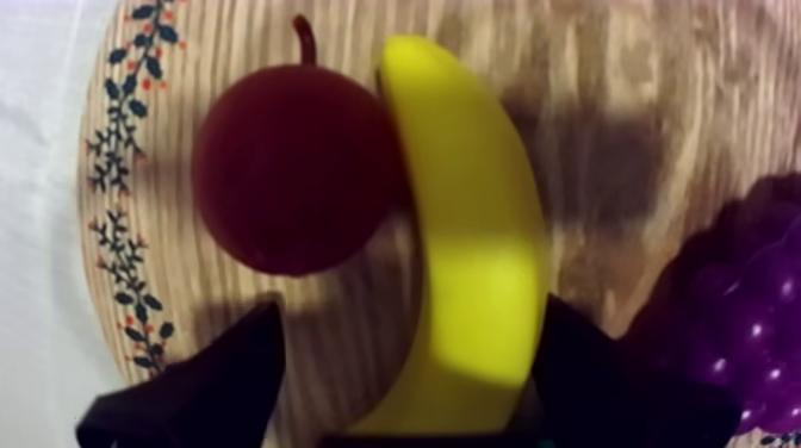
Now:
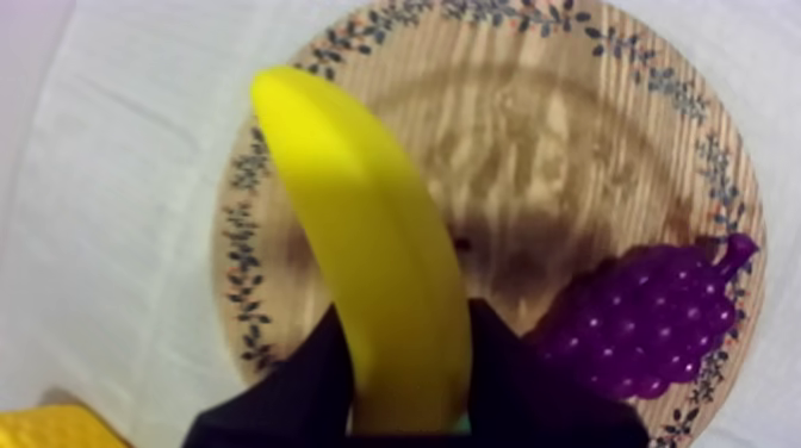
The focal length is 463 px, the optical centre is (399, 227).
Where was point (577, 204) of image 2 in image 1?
[682, 121]
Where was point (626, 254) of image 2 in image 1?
[752, 191]
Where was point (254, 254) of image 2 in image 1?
[150, 292]
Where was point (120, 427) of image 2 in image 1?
out of view
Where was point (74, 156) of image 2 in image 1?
out of view
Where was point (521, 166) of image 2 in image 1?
[586, 62]
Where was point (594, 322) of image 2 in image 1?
[755, 330]
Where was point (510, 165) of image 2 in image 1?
[568, 62]
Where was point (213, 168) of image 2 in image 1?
[66, 162]
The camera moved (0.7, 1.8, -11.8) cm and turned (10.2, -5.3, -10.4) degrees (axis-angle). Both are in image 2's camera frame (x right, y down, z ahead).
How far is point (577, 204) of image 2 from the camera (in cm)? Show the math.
Same point in image 1: (682, 121)
Lens distortion: too large to triangulate
Estimated depth ≈ 23.4 cm
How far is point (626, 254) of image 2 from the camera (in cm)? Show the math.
Same point in image 1: (752, 191)
Lens distortion: too large to triangulate
Estimated depth ≈ 22.9 cm
